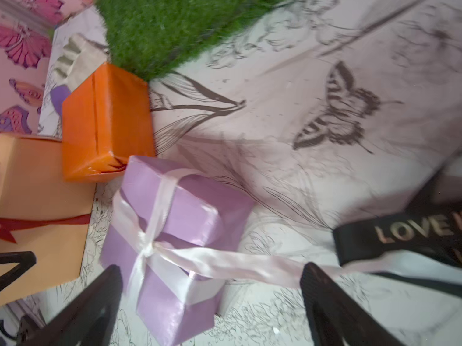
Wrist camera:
How far forward, along the gripper's axis, is the lilac gift box @ column 210, row 208 from the tips of the jaws in m?
Answer:
0.074 meters.
How far should the end effector advance along its axis to be level with the pale ribbon @ column 218, row 265 in m?
Answer:
0.050 meters.
